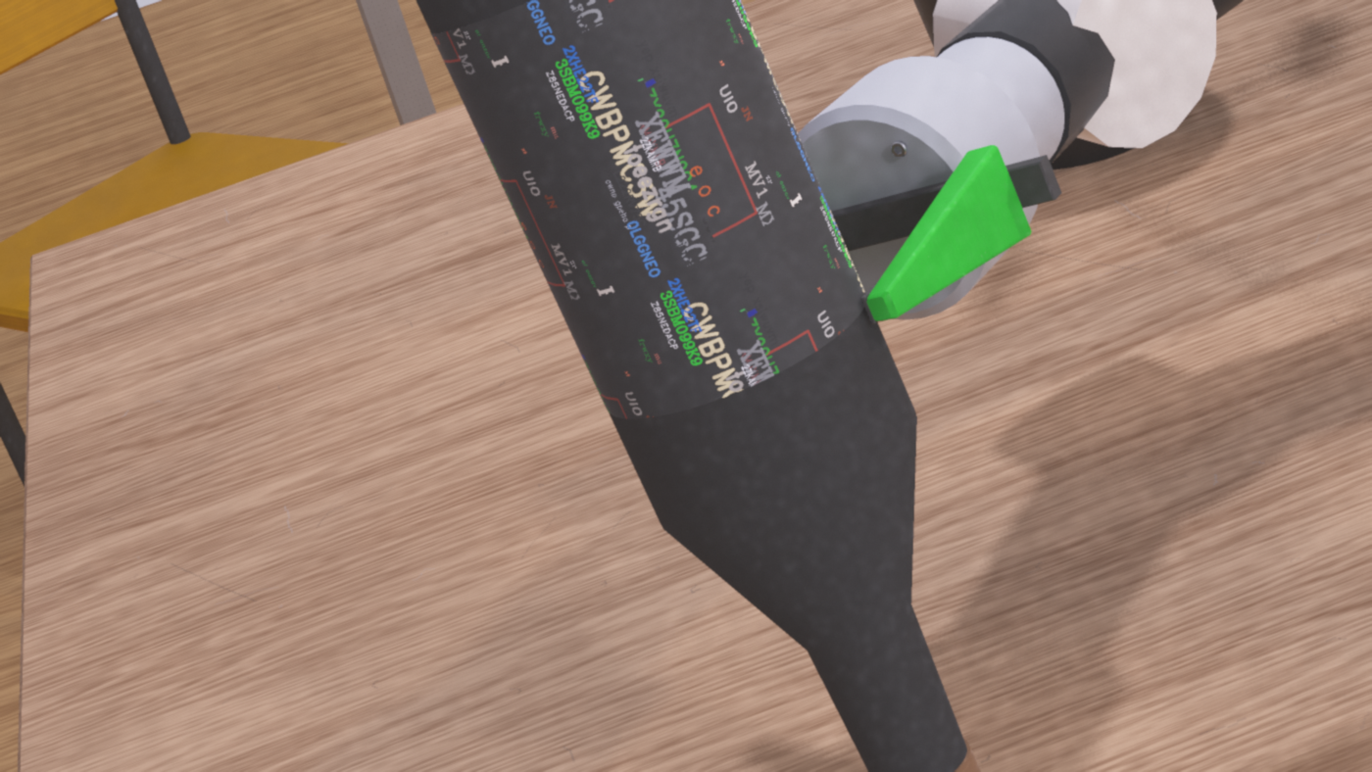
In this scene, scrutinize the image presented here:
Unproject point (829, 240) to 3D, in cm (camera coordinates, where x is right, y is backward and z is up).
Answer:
(3.7, -59.1, 3.8)

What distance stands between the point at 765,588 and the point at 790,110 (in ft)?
1.99

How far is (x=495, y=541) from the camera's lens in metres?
0.88

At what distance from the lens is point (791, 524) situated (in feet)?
1.94

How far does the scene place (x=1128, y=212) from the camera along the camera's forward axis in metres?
0.98

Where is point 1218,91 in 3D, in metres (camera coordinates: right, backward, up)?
(0.246, -1.058, 0.136)

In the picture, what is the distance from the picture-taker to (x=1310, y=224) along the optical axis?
92.2 centimetres

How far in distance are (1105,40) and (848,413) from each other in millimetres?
237

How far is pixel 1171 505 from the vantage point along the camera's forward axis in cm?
77.5

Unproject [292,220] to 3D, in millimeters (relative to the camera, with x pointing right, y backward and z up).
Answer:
(-213, -1238, 89)

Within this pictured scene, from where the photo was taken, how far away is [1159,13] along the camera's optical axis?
0.77 meters

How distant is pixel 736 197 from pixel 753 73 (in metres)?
0.03

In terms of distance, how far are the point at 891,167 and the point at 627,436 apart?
128mm

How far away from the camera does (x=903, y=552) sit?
61.6 centimetres

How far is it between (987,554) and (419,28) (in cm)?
401.6

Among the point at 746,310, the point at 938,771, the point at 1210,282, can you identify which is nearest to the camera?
the point at 746,310

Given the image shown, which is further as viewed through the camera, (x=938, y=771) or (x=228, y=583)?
(x=228, y=583)

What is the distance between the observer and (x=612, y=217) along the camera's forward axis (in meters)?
0.57

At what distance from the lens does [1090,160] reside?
1.03 metres

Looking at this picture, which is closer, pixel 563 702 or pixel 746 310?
pixel 746 310

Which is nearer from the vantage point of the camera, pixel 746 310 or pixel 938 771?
pixel 746 310

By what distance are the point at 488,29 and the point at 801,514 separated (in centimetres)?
14.6

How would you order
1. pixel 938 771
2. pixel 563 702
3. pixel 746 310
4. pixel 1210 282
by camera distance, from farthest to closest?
pixel 1210 282 → pixel 563 702 → pixel 938 771 → pixel 746 310
